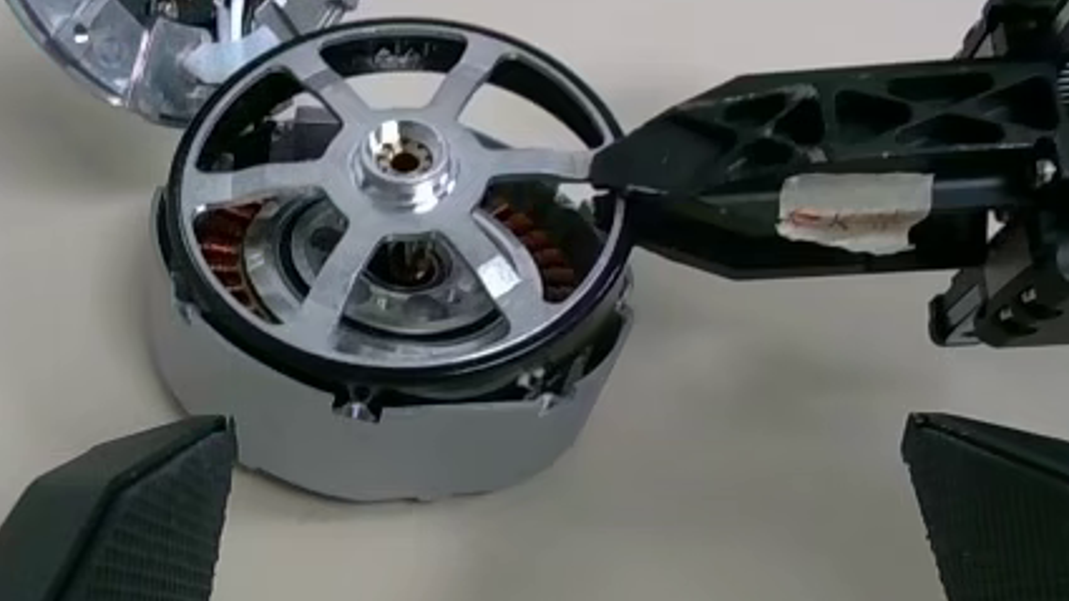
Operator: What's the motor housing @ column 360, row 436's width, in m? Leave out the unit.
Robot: 0.081
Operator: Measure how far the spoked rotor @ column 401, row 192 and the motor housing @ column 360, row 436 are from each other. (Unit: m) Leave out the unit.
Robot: 0.043
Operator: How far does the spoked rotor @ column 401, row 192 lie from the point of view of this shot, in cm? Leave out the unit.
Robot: 17.1
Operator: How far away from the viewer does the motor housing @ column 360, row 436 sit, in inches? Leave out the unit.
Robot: 6.5
